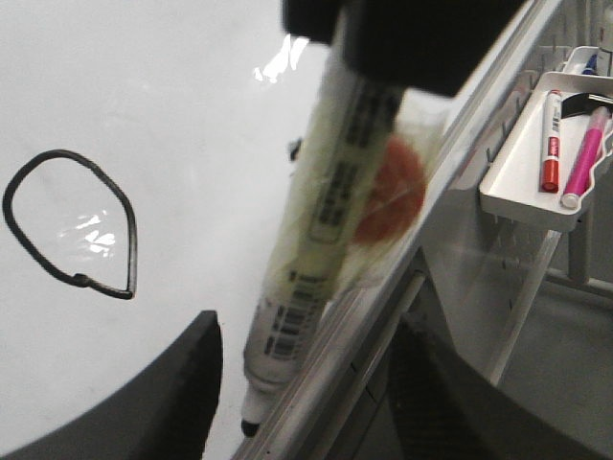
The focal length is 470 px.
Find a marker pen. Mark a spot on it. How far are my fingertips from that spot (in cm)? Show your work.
Where the fingertips would meet: at (305, 345), depth ≈ 11.6 cm
Marker pen: at (351, 117), depth ≈ 8.2 cm
Ahead = object depth − fingertip depth = 8.2 − 11.6 = -3.4 cm
Right of the fingertips ≈ 0.8 cm
Down from the fingertips ≈ -4.9 cm
Distance = √(ahead² + right² + down²) = √((-3.4)² + 0.8² + (-4.9)²) = 6.0 cm
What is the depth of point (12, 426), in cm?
17.5
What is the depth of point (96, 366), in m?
0.191
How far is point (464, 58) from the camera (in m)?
0.073
